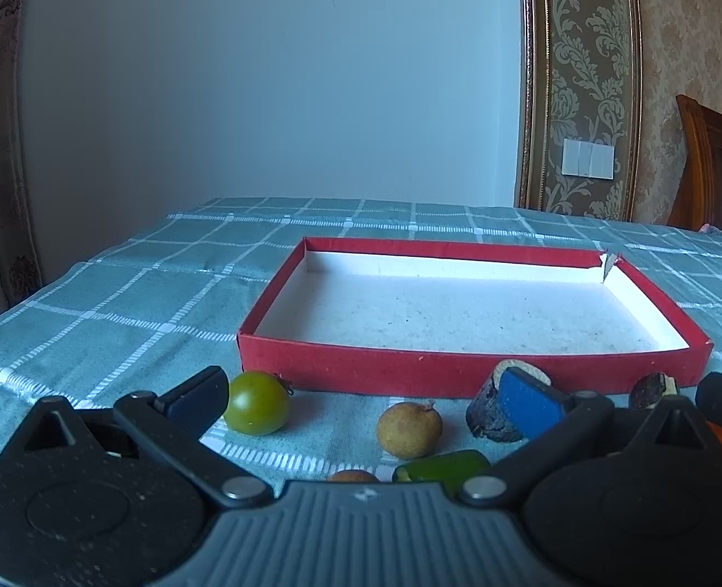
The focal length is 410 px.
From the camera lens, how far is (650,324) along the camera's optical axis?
0.938ft

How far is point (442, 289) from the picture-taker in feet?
1.169

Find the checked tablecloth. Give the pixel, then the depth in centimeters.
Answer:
(129,306), 32.0 centimeters

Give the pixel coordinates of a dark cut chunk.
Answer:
[490, 414]

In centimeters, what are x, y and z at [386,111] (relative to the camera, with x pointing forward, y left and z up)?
(84.8, -5.5, 40.2)

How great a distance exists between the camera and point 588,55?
77.4 cm

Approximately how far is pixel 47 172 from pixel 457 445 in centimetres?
107.2

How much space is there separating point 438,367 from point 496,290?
0.173m

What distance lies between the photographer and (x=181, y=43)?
73.0cm

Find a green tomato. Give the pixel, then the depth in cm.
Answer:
(256, 402), 18.8 cm

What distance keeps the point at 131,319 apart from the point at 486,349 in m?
0.278

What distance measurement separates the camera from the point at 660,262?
457mm

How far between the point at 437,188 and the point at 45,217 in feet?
3.270

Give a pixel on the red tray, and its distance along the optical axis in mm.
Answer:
(432,370), 213 mm

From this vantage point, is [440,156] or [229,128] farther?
[440,156]

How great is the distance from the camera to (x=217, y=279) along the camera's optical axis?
1.238 feet

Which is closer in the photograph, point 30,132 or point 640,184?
point 30,132

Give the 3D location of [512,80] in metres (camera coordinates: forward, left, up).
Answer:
(0.808, -0.351, 0.487)

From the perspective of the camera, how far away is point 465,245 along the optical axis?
1.260 feet

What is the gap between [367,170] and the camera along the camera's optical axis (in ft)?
2.941

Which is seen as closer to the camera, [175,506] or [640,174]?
[175,506]

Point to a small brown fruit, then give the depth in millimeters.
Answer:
(409, 429), 179 millimeters
